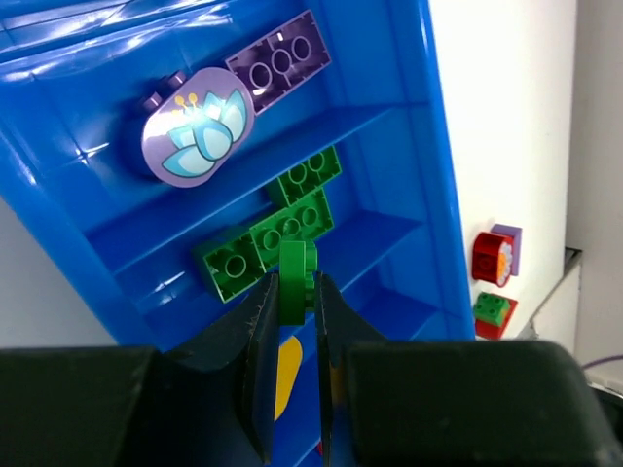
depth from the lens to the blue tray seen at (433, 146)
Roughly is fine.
Roughly 0.22 metres
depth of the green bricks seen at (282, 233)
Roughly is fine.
Roughly 0.24 metres
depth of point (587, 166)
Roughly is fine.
Roughly 0.63 metres
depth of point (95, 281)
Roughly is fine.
Roughly 0.12 metres
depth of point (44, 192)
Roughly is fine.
Roughly 0.11 metres
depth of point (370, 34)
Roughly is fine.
Roughly 0.21 metres
